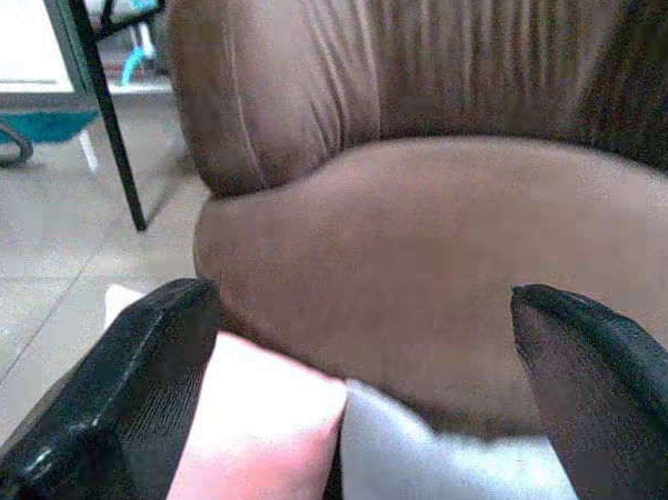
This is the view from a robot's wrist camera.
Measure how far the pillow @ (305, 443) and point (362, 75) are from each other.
approximately 52.8 centimetres
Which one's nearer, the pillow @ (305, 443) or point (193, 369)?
point (193, 369)
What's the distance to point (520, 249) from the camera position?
approximately 43.4 centimetres
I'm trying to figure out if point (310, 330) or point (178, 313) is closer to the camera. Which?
point (178, 313)
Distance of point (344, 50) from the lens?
approximately 64.2 centimetres
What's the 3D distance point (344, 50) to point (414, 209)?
approximately 29.1 centimetres
